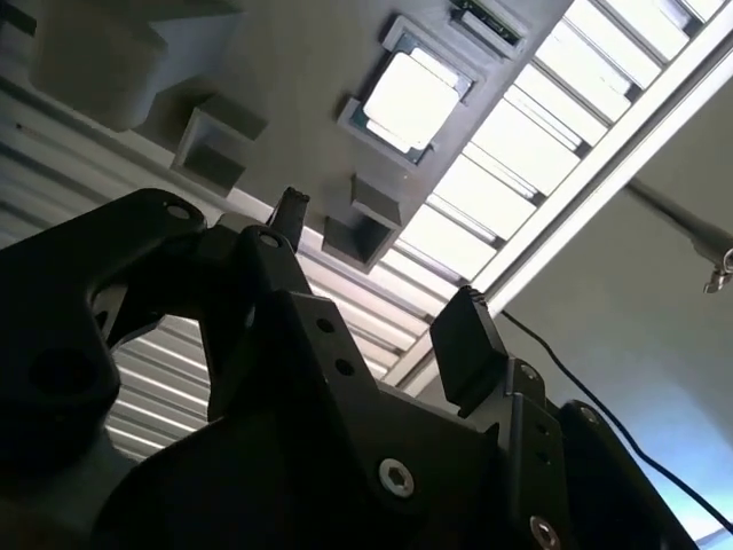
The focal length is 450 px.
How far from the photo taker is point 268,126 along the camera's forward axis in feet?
0.877

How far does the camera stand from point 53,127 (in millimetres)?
271

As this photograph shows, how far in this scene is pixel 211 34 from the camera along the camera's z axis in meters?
0.200

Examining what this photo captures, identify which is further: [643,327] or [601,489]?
[643,327]

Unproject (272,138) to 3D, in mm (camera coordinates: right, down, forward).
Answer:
(-56, -81, 271)

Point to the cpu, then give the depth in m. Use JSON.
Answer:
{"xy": [411, 99], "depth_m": 0.246}

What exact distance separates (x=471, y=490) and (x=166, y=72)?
15.5 cm

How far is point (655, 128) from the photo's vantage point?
0.902ft

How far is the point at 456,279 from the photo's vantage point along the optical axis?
0.334m

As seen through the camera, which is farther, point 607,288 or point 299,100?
point 607,288

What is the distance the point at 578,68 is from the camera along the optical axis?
25.9 centimetres

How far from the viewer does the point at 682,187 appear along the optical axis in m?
0.514

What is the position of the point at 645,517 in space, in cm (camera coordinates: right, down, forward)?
(5.3, 4.6, 8.6)

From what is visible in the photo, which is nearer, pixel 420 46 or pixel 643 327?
pixel 420 46

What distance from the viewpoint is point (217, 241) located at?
4.04 inches

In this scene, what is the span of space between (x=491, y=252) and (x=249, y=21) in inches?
8.24

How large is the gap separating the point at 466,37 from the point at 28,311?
0.805 feet

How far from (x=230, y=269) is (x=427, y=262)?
0.785ft
